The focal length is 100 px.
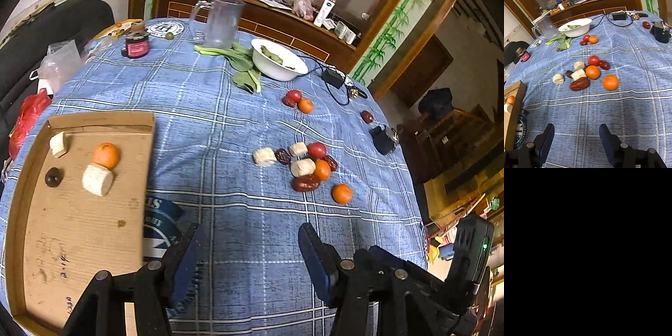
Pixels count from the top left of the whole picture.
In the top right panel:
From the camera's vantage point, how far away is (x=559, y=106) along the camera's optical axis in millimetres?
231

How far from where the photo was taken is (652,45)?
249 millimetres

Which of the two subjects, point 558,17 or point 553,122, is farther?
point 558,17

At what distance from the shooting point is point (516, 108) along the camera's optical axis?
0.255 m

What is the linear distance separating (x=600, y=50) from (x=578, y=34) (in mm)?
161

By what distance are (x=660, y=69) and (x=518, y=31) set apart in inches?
74.38

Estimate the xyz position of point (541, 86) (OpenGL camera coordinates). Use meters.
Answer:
(-0.149, -0.005, -0.297)

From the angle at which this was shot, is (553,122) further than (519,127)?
No

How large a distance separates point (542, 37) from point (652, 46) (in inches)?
26.38

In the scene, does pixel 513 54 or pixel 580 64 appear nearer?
pixel 580 64

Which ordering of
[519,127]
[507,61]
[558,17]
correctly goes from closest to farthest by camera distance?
[519,127] < [558,17] < [507,61]

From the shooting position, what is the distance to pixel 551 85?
28.3 centimetres

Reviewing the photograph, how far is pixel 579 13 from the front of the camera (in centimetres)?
81.1

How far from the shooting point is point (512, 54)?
103.9 cm

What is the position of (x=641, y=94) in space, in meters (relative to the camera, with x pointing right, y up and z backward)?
(0.109, -0.018, -0.182)

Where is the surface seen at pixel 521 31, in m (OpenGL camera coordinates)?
(-1.086, 0.967, -1.269)

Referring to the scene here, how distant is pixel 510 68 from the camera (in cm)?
75.7

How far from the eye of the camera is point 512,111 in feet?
0.768

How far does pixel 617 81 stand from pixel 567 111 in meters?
0.126

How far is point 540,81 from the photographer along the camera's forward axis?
0.962 ft

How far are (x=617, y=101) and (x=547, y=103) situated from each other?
0.176 meters

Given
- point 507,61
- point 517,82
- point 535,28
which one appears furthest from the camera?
point 507,61

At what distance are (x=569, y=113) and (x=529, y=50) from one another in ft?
1.965
